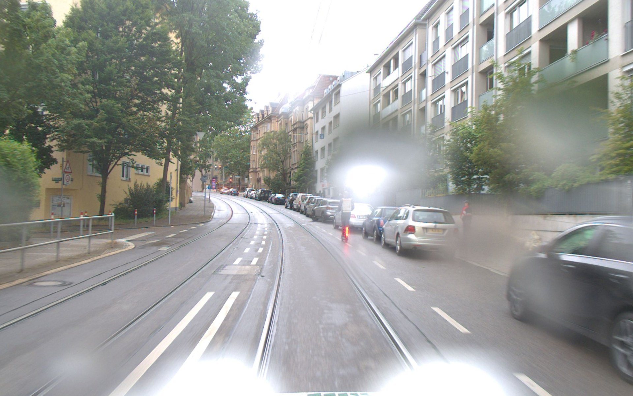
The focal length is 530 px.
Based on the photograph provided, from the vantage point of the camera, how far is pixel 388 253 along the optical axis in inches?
641

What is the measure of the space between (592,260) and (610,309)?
64 cm

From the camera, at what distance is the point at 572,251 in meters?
6.54

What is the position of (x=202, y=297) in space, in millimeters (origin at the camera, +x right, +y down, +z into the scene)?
(-1850, 1518, 8273)

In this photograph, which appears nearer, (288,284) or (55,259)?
(288,284)

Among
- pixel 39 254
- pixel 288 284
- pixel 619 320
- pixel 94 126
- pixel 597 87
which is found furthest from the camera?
pixel 94 126

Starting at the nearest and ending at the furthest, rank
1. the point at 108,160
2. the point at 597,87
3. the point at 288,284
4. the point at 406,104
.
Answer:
the point at 288,284 < the point at 597,87 < the point at 108,160 < the point at 406,104

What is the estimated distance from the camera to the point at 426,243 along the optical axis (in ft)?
49.9

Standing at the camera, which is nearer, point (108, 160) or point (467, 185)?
point (467, 185)

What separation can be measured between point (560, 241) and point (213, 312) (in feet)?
15.1

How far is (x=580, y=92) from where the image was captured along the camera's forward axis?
22.1m

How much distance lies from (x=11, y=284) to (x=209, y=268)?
393 cm

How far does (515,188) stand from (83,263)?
49.7 ft

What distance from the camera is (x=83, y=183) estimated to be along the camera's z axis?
3398 centimetres

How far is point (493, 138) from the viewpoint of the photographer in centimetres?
1979

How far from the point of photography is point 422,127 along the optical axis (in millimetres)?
43273

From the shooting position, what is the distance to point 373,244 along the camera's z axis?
1976 centimetres

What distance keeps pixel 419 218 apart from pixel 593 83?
37.2 ft

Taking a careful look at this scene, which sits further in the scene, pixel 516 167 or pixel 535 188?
pixel 516 167

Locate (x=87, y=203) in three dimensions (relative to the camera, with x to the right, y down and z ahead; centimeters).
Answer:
(-1510, 51, 3437)

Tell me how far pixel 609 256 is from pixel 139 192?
3273cm

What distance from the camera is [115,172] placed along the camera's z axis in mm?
37439

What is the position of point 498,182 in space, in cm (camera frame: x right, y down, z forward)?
(679, -44, 2041)
